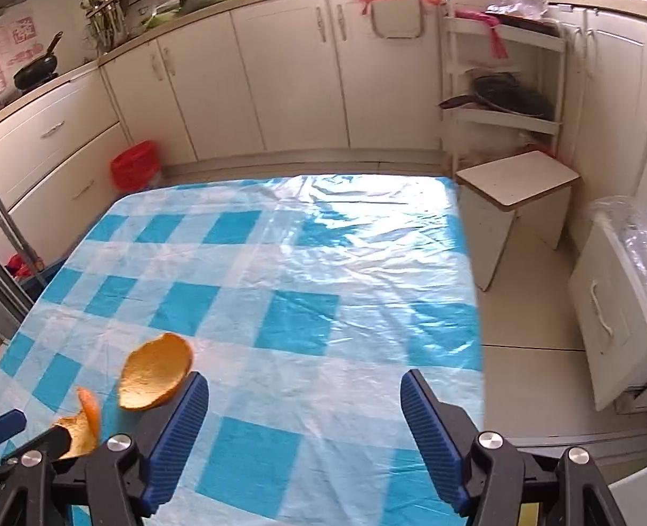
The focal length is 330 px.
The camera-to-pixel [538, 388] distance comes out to 55.5 centimetres.
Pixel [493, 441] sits 7.0 centimetres from the camera.
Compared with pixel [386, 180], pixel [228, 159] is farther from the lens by 107.2 centimetres.
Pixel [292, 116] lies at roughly 124.4 centimetres from the camera.
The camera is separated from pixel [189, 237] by 35.4 centimetres.
